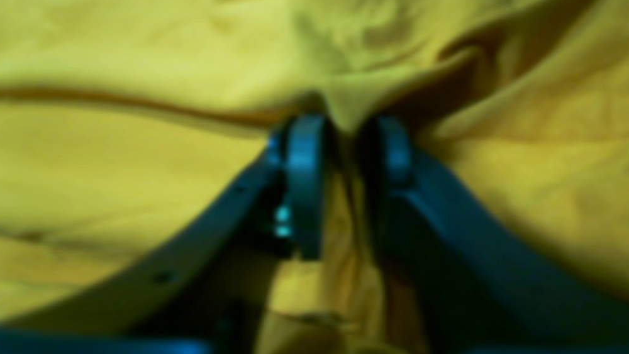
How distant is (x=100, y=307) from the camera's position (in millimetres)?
54

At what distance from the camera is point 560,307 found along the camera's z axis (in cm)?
4.8

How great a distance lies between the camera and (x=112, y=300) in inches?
2.20

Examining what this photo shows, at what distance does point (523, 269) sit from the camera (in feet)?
0.180

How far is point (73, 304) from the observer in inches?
2.18

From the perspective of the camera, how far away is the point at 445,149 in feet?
0.334
